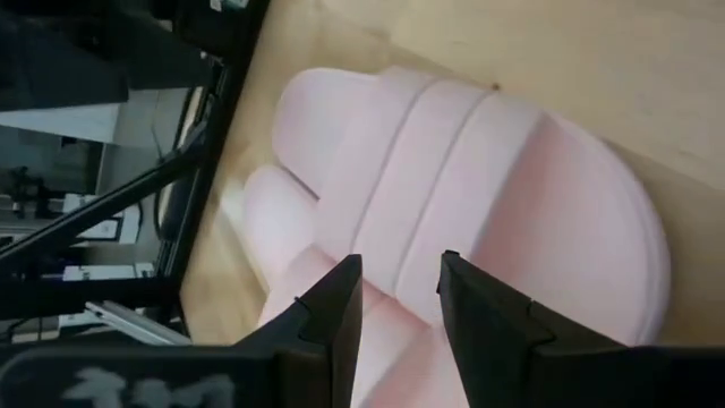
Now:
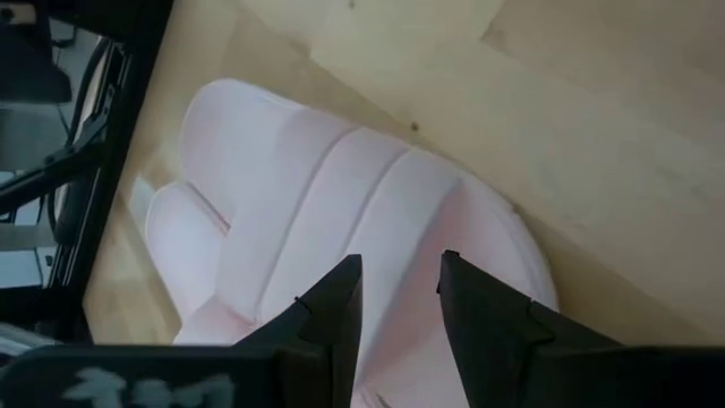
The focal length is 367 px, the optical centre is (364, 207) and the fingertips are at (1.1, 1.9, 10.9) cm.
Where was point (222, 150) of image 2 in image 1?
[310, 130]
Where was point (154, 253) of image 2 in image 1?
[248, 233]
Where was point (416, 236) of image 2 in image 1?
[500, 178]
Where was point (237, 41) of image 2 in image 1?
[322, 37]
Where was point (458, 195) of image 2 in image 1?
[544, 129]
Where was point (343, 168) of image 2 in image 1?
[425, 122]
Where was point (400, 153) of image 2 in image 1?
[481, 98]
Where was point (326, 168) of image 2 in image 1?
[409, 125]
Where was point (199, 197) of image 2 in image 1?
[291, 177]
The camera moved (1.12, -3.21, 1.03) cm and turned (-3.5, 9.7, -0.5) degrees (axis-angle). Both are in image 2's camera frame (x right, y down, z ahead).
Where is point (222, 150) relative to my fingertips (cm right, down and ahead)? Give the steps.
Match in image 1: (310, 130)
Lens distortion: small
Without the rotation = (310, 130) rotated by (3.5, -9.7, 0.5) degrees = (244, 102)
Parallax in y = 102 - 150 = -48 px
Pixels from centre = 102 - 207 = -105 px
Depth = (focal length * move down - pixels from centre * move ahead) / parallax = (367 * (-3.21) - (-105) * 1.03) / (-48) = (-1178.07 - (-108.15)) / (-48) = -1069.92 / (-48) = 22.3 cm
Right of the camera = (x - centre x) * depth / focal length = (222 - 364) * 22.3 / 367 = -8.6 cm
Down from the camera = (y - centre y) * depth / focal length = (150 - 207) * 22.3 / 367 = -3.5 cm
From the fingertips = (right, down, depth) - fingertips = (-8.6, -3.5, 22.3) - (1.1, 1.9, 10.9) = (-9.7, -5.4, 11.4) cm
Between the fingers? no
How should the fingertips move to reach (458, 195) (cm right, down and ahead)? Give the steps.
Match in image 1: (544, 129)
Lens distortion: small
Without the rotation = (544, 129) rotated by (3.5, -9.7, 0.5) degrees = (475, 112)
Parallax in y = 112 - 195 = -83 px
Pixels from centre = 112 - 207 = -95 px
Depth = (focal length * move down - pixels from centre * move ahead) / parallax = (367 * (-3.21) - (-95) * 1.03) / (-83) = (-1178.07 - (-97.85)) / (-83) = -1080.22 / (-83) = 13.0 cm
Right of the camera = (x - centre x) * depth / focal length = (458 - 364) * 13.0 / 367 = 3.3 cm
Down from the camera = (y - centre y) * depth / focal length = (195 - 207) * 13.0 / 367 = -0.4 cm
From the fingertips = (right, down, depth) - fingertips = (3.3, -0.4, 13.0) - (1.1, 1.9, 10.9) = (2.2, -2.3, 2.1) cm
Between the fingers? no
